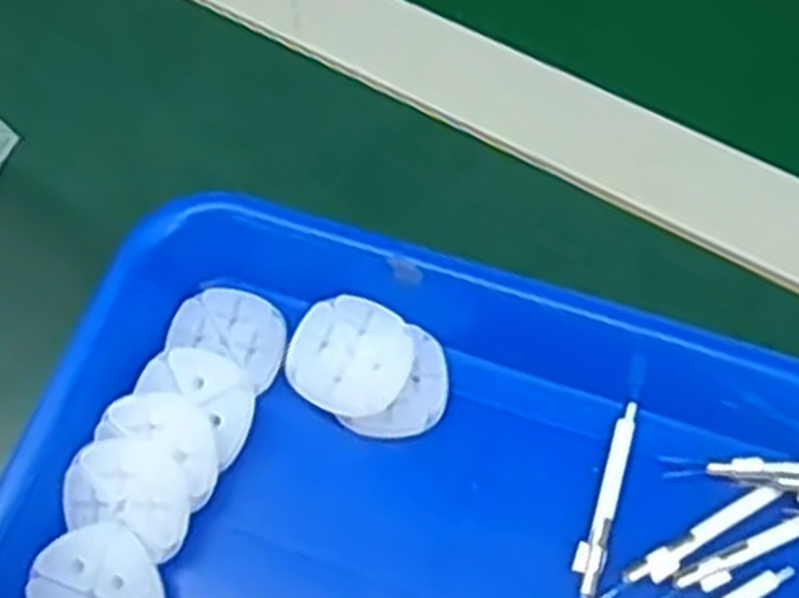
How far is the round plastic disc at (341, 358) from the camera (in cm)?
31.4
